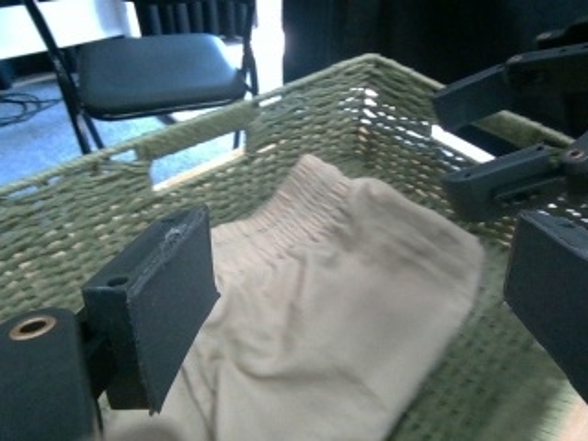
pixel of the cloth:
column 339, row 294
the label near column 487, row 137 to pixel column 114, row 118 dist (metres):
No label visible.
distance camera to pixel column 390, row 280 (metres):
0.315
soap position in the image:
Not visible.
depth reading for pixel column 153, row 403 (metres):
0.074
